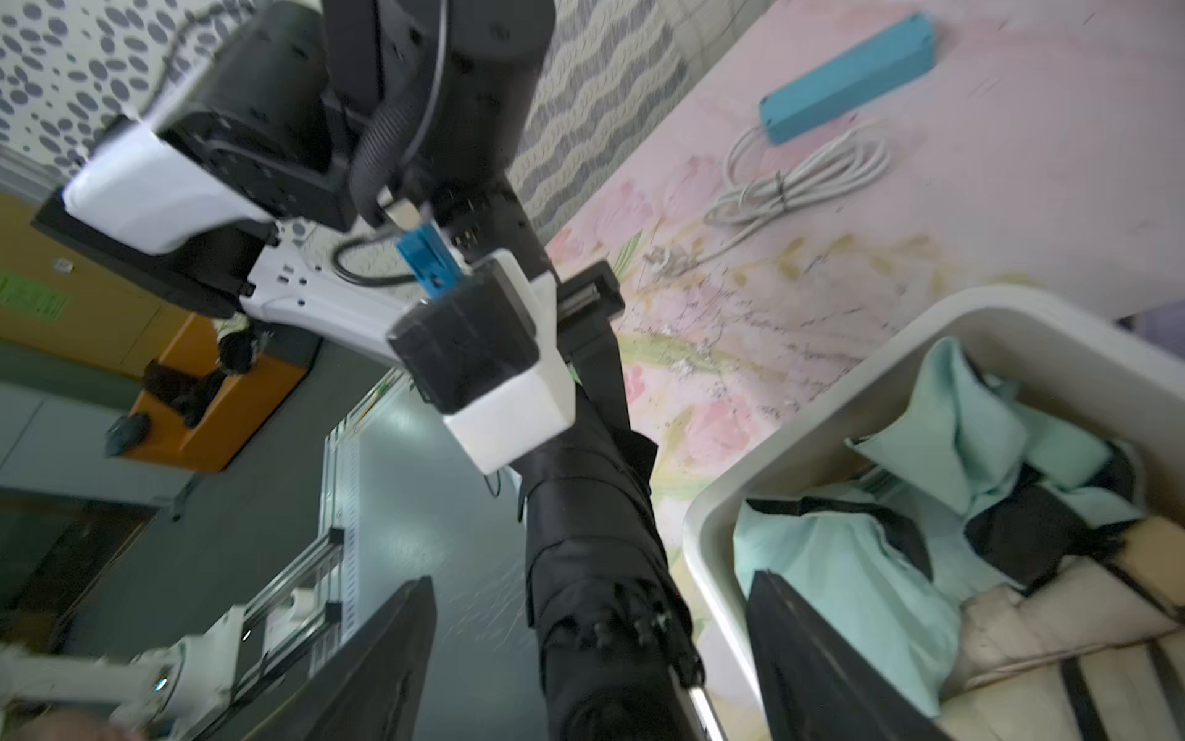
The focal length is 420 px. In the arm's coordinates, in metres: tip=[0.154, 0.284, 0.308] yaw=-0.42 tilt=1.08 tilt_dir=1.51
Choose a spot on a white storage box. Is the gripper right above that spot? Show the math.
White storage box: pixel (1063, 366)
Where the gripper would land: (807, 610)
Offset right in the picture: about 0.151 m
Offset up in the picture: about 0.094 m
Picture right, in the arm's axes = (cos(yaw), sin(yaw)) = (cos(-0.42), sin(-0.42)) = (0.913, -0.408)
Picture up, in the arm's axes = (-sin(yaw), cos(yaw)) = (0.408, 0.913)
Move = offset right * picture right + offset up * picture up = 0.151 * (0.913, -0.408) + 0.094 * (0.408, 0.913) = (0.176, 0.024) m
New position = tip + move = (0.154, 0.284) + (0.176, 0.024) = (0.330, 0.308) m
Distance to move = sqrt(0.176^2 + 0.024^2) = 0.178 m
Lined up (within 0.02 m)? 0.178 >= 0.02, so no
